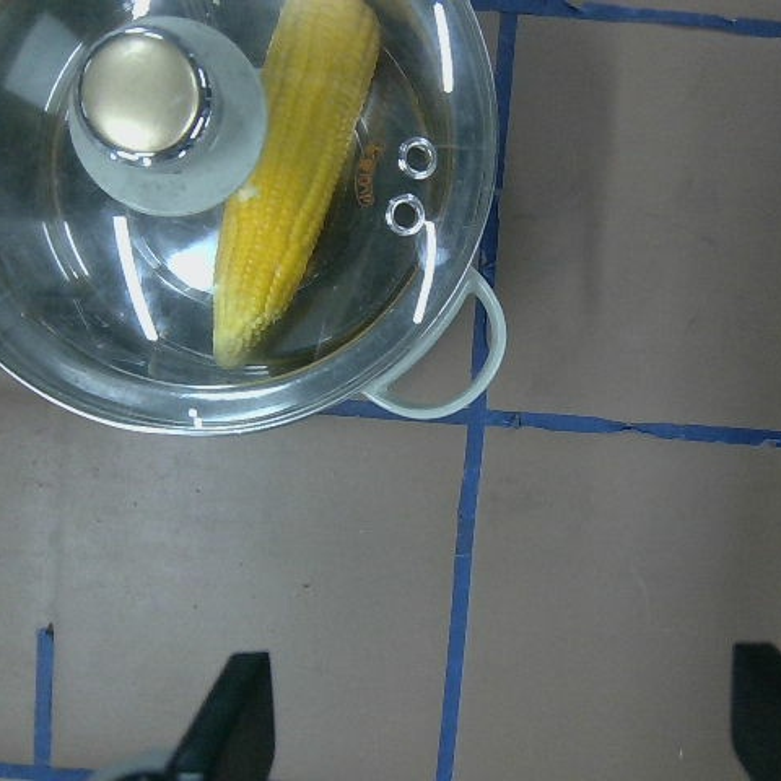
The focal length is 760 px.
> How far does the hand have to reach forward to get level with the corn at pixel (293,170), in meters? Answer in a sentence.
To be level with the corn at pixel (293,170), the gripper must still advance 0.195 meters.
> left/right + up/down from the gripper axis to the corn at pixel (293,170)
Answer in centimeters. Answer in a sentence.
To line the gripper up with the corn at pixel (293,170) in its own frame, it should move 8.0 centimeters left and 13.9 centimeters up.
